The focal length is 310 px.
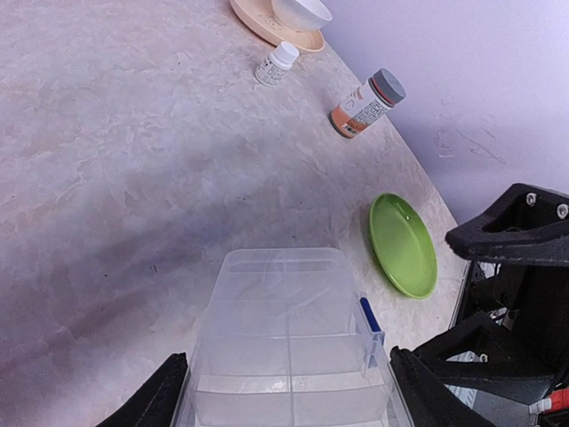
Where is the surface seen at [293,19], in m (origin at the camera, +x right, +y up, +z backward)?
(0.014, 0.332, -0.466)

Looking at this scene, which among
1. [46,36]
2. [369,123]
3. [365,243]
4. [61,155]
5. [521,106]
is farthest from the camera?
[521,106]

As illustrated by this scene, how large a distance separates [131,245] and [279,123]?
236 millimetres

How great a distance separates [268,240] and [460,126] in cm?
53.7

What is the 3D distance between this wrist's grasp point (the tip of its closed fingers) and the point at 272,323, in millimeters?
26

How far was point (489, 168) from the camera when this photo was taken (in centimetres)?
58.3

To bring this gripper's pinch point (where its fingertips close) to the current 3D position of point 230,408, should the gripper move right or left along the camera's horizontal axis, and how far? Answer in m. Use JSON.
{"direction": "left", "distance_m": 0.017}

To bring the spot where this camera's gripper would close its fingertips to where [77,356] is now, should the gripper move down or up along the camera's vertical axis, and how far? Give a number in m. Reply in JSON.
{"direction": "down", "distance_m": 0.038}

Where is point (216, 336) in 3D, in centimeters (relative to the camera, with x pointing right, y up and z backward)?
(-2.6, -4.5, -10.9)

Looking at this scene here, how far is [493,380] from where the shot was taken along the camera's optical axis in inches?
4.30

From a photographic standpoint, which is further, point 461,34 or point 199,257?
point 461,34

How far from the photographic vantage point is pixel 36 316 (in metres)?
0.145

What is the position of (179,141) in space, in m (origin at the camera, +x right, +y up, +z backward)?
(-0.097, 0.066, -0.270)

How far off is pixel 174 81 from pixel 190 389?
30.6cm

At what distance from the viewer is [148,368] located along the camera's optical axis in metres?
0.176

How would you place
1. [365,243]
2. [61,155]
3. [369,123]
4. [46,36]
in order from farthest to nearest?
[369,123] > [365,243] > [46,36] > [61,155]

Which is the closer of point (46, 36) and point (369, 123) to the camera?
point (46, 36)

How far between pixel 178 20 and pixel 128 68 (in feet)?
0.451

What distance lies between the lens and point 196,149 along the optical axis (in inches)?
11.00

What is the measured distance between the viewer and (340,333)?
0.361 ft

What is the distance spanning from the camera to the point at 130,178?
22.8 centimetres

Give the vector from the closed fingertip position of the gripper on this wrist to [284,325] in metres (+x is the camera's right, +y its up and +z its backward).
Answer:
(-0.001, 0.007, -0.023)

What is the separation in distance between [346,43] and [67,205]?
0.674m

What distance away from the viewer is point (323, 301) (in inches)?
5.14

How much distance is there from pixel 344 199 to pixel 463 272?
32.5 cm

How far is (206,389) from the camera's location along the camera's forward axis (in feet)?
0.273

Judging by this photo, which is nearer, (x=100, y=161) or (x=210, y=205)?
(x=100, y=161)
